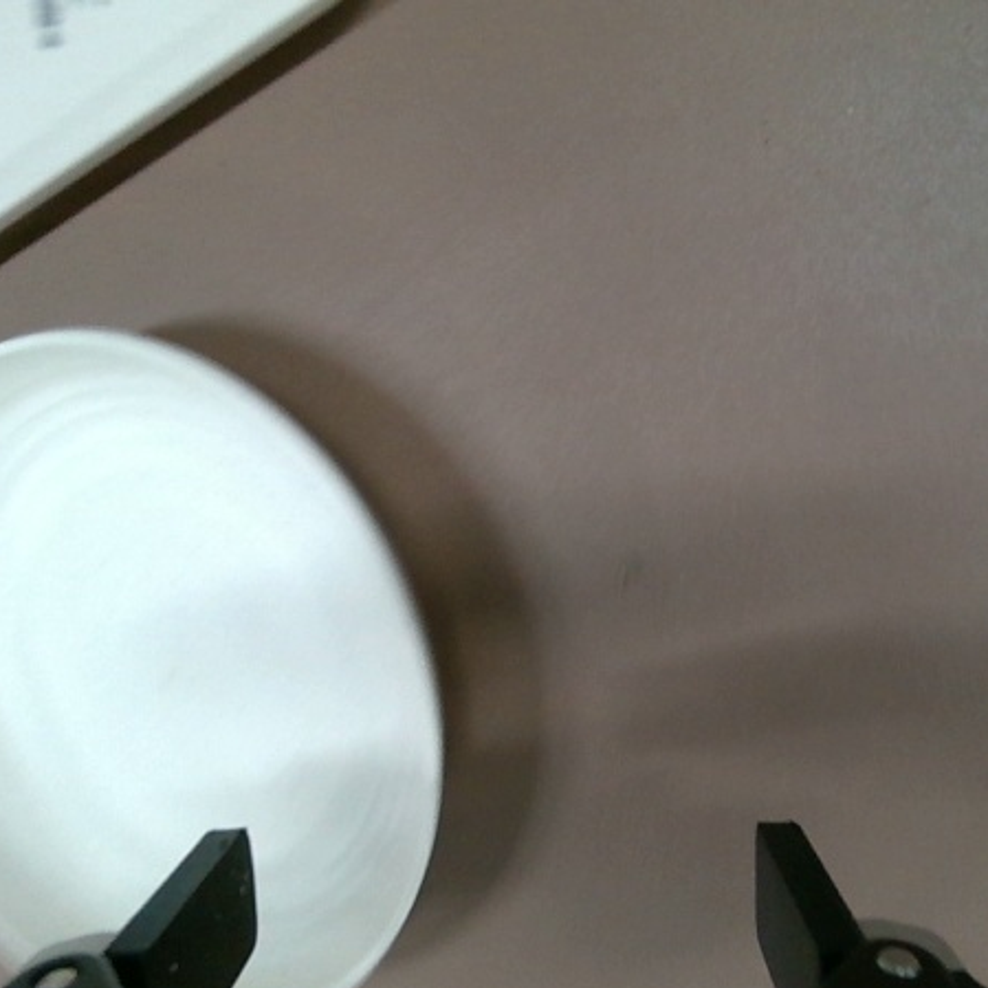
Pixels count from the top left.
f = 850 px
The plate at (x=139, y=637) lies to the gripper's left.
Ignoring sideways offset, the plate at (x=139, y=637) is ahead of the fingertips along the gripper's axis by 95 mm.
